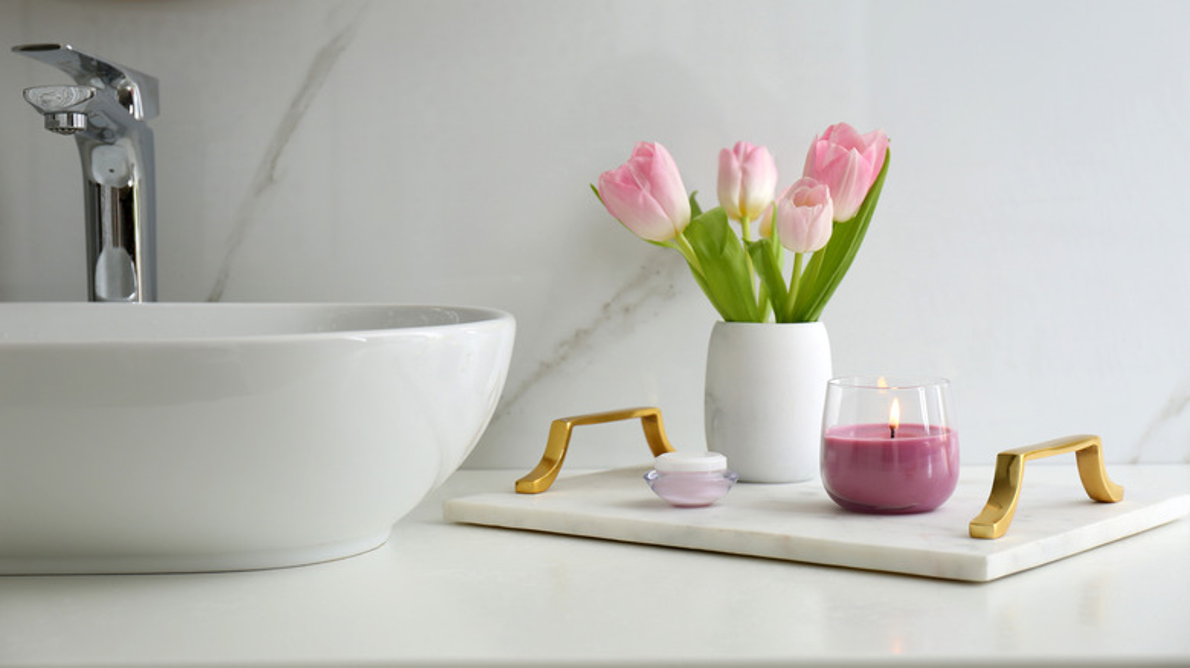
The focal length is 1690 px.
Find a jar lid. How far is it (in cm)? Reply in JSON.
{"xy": [691, 462], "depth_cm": 120.5}
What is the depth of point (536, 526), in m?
1.218
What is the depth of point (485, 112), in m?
1.484
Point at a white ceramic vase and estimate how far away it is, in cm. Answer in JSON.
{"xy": [768, 398], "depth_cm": 132.5}
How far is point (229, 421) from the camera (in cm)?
103.8
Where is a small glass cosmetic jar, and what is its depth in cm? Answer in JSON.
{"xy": [691, 479], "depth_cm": 120.1}
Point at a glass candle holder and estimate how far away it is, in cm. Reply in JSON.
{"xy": [888, 444], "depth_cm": 116.6}
